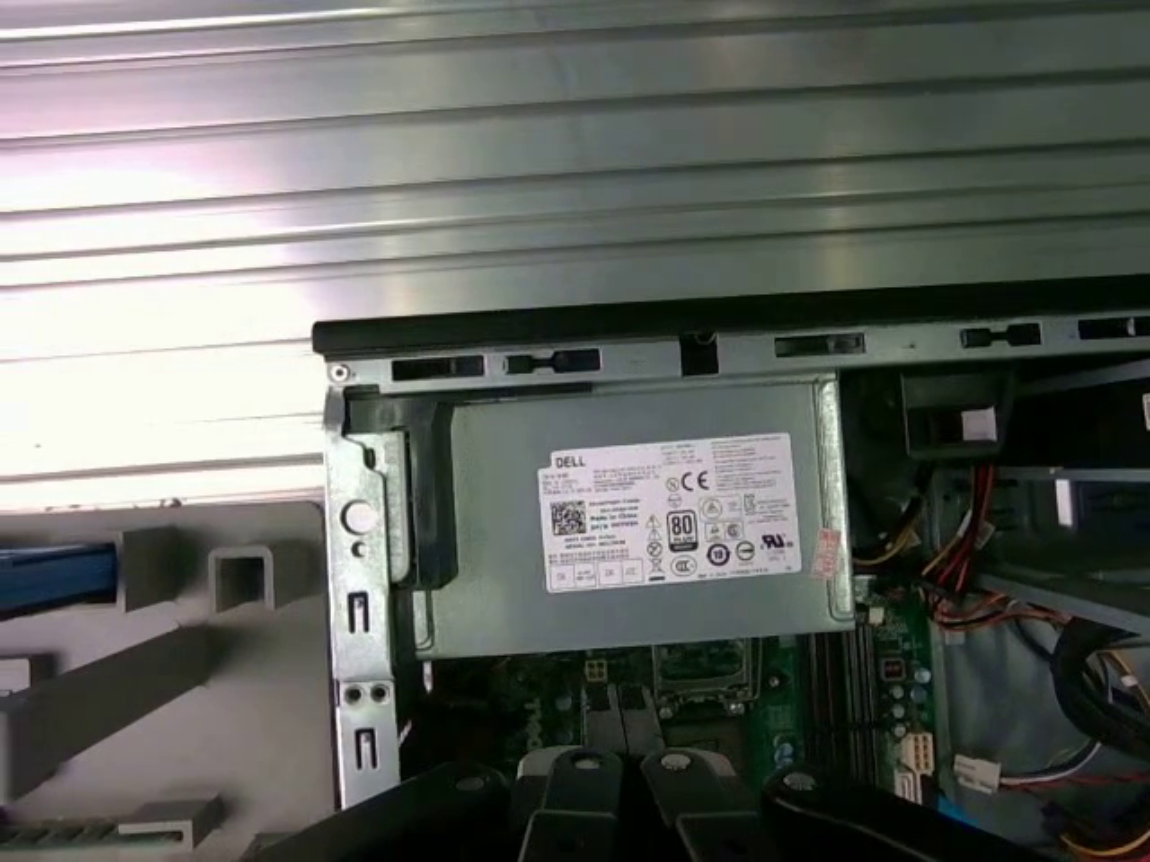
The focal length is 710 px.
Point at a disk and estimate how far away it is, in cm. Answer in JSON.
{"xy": [54, 577], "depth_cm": 29.0}
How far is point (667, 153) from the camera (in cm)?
38.4
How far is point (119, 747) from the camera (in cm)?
35.8
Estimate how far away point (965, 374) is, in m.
0.221
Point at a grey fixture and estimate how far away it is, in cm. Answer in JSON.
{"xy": [218, 663], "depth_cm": 36.3}
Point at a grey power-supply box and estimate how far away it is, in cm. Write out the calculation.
Position in the image: (629, 519)
Endpoints: (459, 531), (842, 502)
Size in the image = √((842 - 459)² + (531 - 502)²) = 384 px
True size ≈ 11.7 cm
Distance from the camera = focal length · true size / size in the image = 710 · 11.7 / 384 = 21.6 cm
